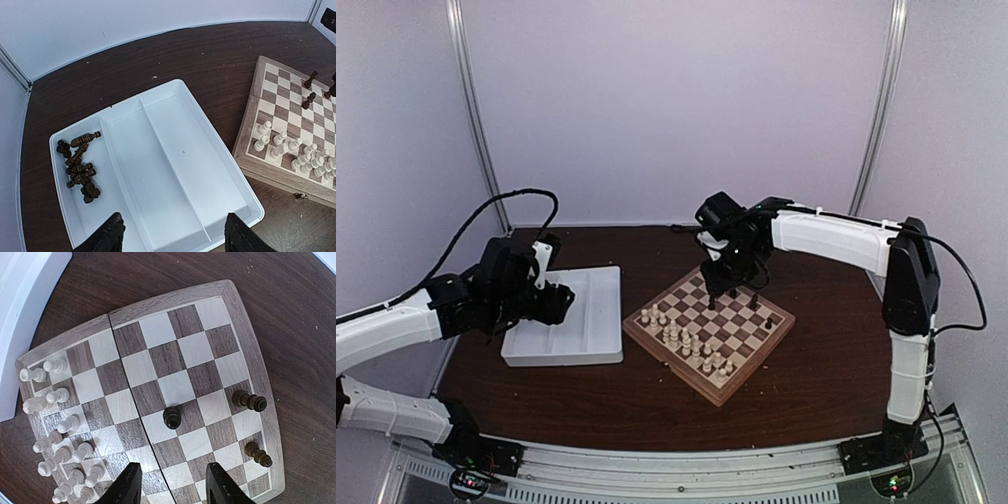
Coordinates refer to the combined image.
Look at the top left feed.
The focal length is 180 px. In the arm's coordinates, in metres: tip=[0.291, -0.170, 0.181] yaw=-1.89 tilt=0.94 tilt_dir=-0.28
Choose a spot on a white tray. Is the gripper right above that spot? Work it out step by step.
White tray: pixel (178, 158)
Spot straight below the gripper: (180, 222)
Offset right in the picture ≈ -0.002 m
Offset up in the picture ≈ 0.102 m
Picture right, in the arm's axes = (cos(yaw), sin(yaw)) = (cos(-1.89), sin(-1.89)) = (-0.314, -0.949)
Picture up, in the arm's axes = (-sin(yaw), cos(yaw)) = (0.949, -0.314)
Move = offset right * picture right + offset up * picture up = -0.002 * (-0.314, -0.949) + 0.102 * (0.949, -0.314) = (0.097, -0.030) m
Target = tip + move = (0.291, -0.170) + (0.097, -0.030) = (0.388, -0.200) m
Length of the move = sqrt(0.097^2 + (-0.030)^2) = 0.102 m
Lined up (within 0.02 m)? 0.102 >= 0.02, so no
